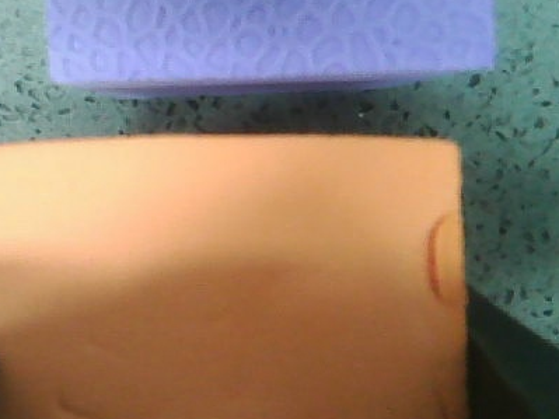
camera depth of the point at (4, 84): 14.7 cm
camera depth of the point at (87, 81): 9.1 cm
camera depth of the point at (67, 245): 8.3 cm
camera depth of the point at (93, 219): 8.3 cm
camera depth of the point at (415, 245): 8.7 cm
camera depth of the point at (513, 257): 16.0 cm
